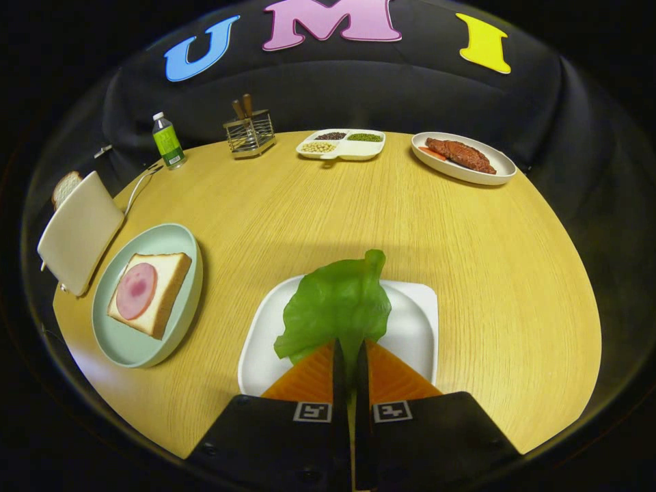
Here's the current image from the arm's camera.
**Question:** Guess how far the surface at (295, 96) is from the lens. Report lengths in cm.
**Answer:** 48.6 cm

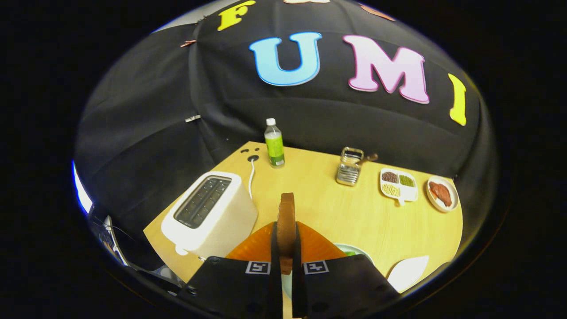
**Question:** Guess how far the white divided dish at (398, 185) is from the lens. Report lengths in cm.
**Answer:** 40.4 cm

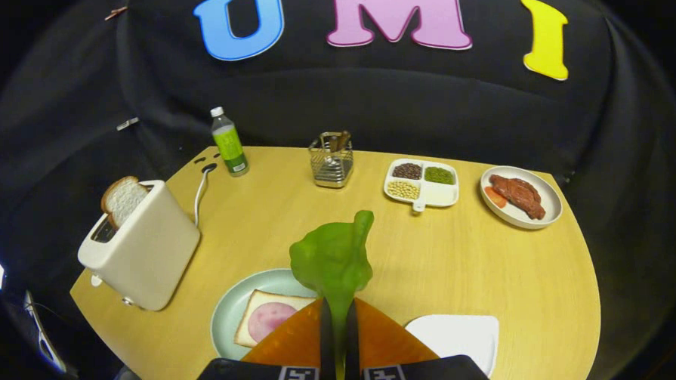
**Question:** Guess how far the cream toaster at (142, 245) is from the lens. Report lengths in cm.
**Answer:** 29.0 cm

